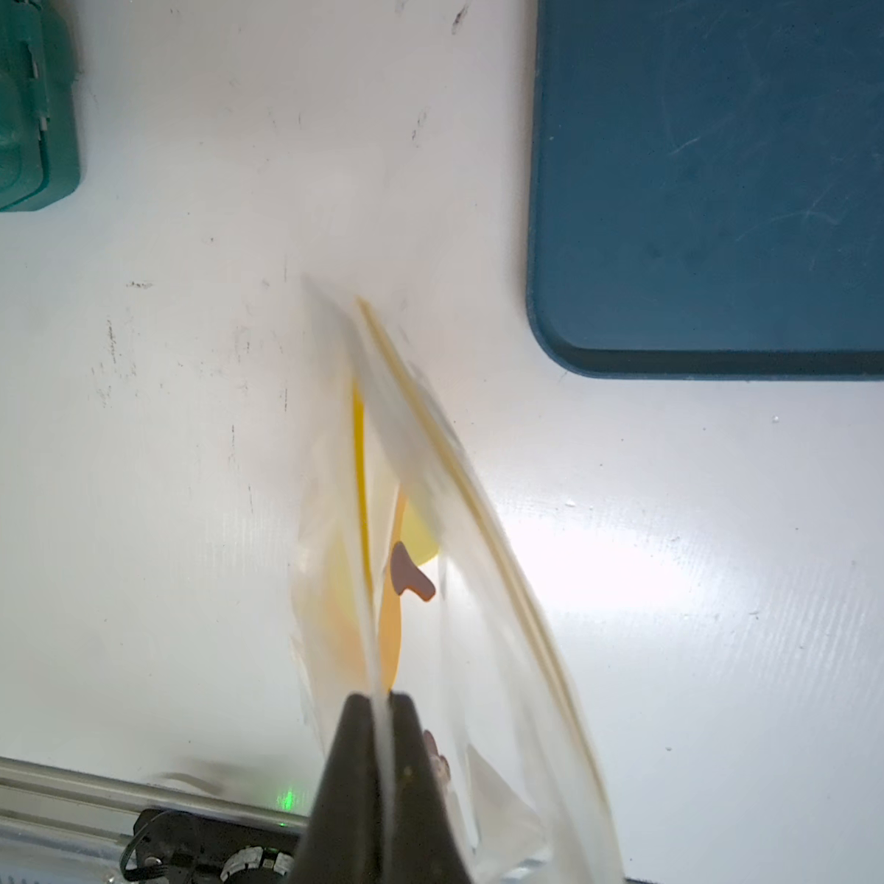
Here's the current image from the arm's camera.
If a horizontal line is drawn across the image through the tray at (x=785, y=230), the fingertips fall below it.
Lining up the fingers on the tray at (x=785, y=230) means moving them 165 millimetres to the right and 69 millimetres up.
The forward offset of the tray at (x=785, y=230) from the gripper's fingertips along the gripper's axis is 153 millimetres.
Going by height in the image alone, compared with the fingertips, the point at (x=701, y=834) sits lower.
